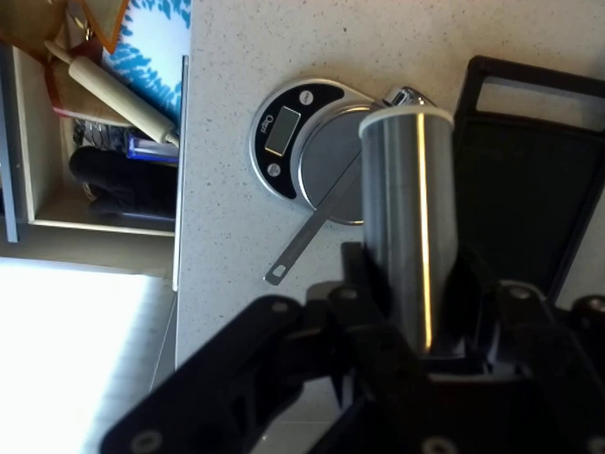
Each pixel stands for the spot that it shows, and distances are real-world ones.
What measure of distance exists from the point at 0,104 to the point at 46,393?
0.600 meters

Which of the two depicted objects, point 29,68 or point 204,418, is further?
point 29,68

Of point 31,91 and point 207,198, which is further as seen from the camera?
point 31,91

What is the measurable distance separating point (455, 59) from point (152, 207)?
0.872 m

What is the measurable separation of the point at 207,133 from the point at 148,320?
2.162 feet

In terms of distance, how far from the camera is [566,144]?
1.882 ft

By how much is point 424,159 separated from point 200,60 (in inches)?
16.40

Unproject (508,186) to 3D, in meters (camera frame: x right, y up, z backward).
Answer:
(0.266, 0.052, -0.588)

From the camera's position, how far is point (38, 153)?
1124 mm

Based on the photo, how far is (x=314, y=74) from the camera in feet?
1.725

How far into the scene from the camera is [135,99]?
110.0cm

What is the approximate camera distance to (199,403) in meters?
0.088

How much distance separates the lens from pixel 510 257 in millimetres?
630

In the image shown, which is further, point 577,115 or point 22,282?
point 22,282

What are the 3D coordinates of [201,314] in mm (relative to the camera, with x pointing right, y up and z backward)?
(-136, -120, -635)

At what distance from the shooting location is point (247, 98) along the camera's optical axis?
52.9cm

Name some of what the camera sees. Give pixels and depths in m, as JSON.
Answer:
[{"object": "silver cylinder", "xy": [408, 190], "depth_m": 0.153}, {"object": "ladle", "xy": [317, 221], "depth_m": 0.553}, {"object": "platform", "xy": [326, 151], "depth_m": 0.524}]

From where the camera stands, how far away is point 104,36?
1041 millimetres
